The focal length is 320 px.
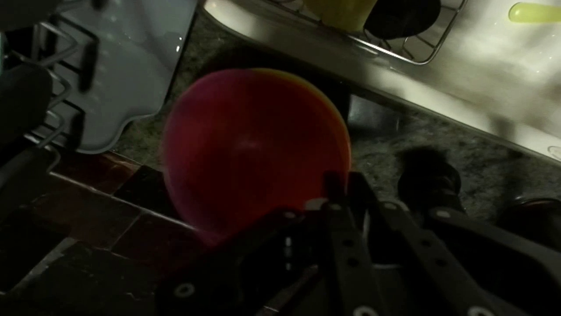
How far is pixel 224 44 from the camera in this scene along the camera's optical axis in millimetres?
243

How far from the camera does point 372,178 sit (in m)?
0.276

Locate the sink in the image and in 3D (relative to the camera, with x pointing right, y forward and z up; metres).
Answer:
(504,91), at (0.286, 0.416, 0.087)

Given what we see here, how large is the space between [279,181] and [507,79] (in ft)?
1.209

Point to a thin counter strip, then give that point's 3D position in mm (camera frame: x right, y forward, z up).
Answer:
(376,162), at (78, 268, -2)

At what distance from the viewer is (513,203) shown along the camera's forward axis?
0.877 feet

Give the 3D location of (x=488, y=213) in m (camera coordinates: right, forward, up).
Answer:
(0.175, 0.275, -0.046)

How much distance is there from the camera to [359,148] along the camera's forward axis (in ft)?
0.871

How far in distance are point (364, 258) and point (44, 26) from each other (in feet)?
0.797

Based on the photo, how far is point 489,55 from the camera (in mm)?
404

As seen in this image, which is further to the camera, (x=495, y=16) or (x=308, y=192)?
(x=495, y=16)

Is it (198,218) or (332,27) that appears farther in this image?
(332,27)

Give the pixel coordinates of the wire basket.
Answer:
(422, 62)

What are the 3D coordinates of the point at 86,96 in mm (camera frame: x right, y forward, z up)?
(-148, 243, 47)

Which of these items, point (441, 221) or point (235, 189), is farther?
point (235, 189)

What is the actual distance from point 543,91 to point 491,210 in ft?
0.814

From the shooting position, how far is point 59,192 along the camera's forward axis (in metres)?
0.250

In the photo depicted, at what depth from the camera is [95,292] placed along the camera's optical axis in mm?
199

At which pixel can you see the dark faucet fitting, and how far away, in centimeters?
(431, 184), 25.1 centimeters

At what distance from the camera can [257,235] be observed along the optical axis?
0.353 feet
